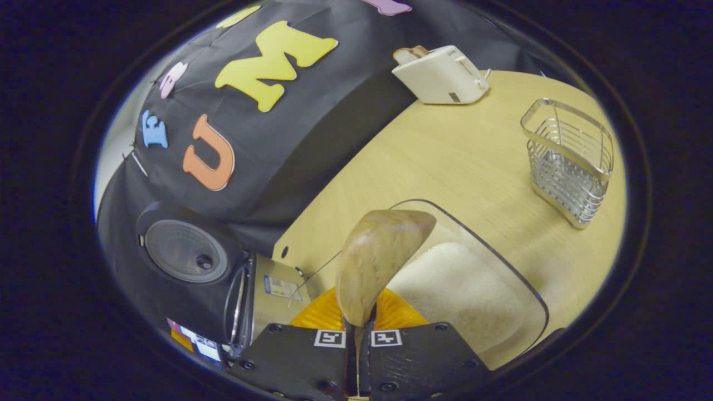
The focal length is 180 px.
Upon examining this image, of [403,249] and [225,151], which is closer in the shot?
[403,249]

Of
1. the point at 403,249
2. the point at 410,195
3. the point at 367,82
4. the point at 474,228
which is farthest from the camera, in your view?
the point at 367,82

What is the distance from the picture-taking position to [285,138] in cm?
53.0

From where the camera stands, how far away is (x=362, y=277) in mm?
83

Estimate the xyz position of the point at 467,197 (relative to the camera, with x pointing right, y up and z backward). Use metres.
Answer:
(0.157, 0.030, -0.218)

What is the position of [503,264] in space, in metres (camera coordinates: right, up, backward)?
(0.156, -0.056, -0.137)

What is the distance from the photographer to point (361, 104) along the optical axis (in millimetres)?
468

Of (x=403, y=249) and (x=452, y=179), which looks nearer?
(x=403, y=249)

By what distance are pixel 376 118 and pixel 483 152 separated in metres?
0.402

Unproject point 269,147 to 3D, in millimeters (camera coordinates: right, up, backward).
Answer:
(-291, 269, -548)

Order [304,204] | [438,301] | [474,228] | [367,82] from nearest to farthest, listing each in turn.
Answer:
[438,301] < [474,228] < [367,82] < [304,204]

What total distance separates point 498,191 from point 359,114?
48.4cm

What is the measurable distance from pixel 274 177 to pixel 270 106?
0.298 m

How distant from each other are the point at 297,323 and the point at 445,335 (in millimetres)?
79

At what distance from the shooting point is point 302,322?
0.280ft

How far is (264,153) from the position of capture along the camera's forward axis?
0.561 metres

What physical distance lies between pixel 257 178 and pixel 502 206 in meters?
0.736

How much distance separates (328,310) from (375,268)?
0.164 feet

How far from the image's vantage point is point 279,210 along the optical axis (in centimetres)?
75.6

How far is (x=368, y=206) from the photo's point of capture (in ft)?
1.266

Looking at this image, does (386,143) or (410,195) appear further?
(386,143)

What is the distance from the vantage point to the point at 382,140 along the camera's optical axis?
507 millimetres

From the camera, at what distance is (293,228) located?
27.76 inches
